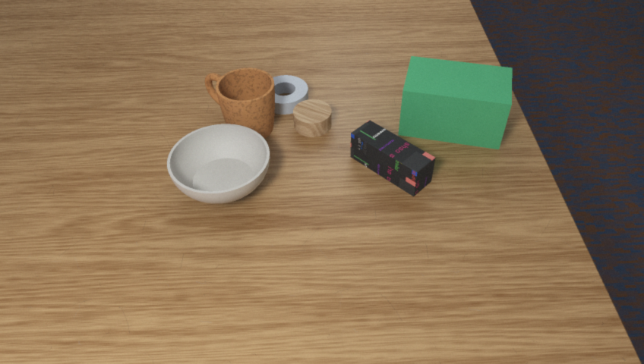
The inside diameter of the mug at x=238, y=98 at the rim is 6.7 centimeters.
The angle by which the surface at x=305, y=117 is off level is 0°.
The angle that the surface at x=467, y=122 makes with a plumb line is 0°.
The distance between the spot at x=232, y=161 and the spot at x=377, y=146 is 18.1 centimeters.
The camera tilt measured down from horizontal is 45°.
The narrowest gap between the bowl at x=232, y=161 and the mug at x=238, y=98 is 1.4 centimeters.
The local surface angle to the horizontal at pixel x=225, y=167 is 0°.
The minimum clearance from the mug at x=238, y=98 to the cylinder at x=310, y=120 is 2.4 centimeters.
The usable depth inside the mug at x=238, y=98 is 6.7 centimeters.
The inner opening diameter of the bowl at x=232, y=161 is 11.2 centimeters.
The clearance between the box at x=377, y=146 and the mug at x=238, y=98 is 11.0 centimeters.
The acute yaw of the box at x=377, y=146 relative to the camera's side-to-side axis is 44°.
